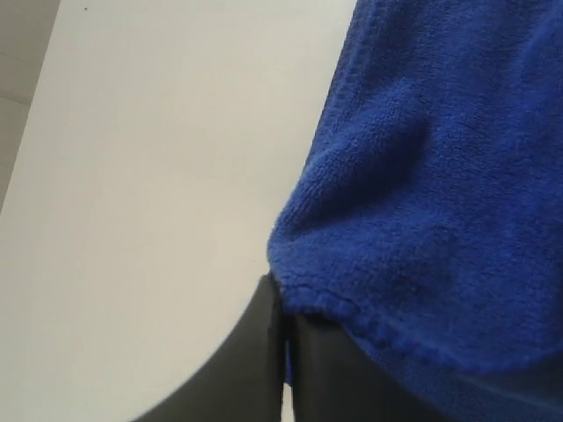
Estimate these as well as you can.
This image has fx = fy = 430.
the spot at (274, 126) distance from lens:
8.7 inches.
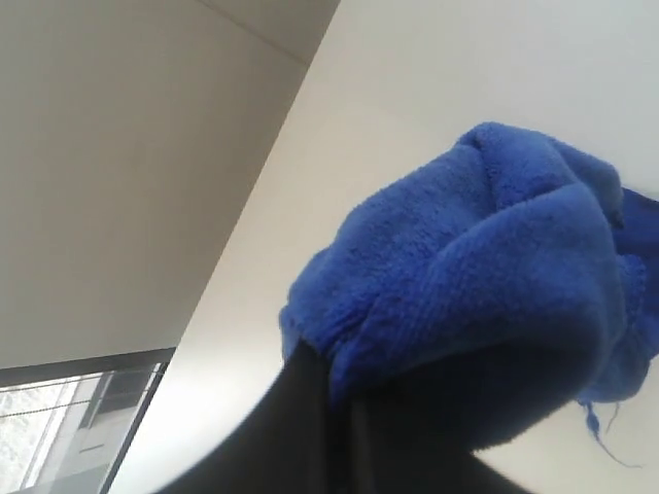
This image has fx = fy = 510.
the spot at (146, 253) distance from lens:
31.1 inches.
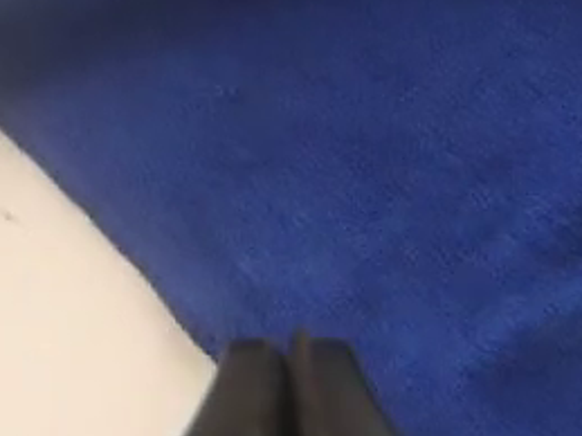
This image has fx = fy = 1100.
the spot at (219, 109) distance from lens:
12.0 inches.
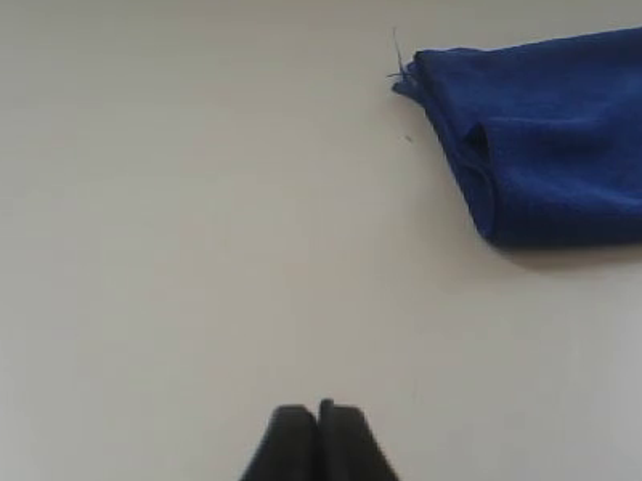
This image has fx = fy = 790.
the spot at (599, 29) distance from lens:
19.2 inches.
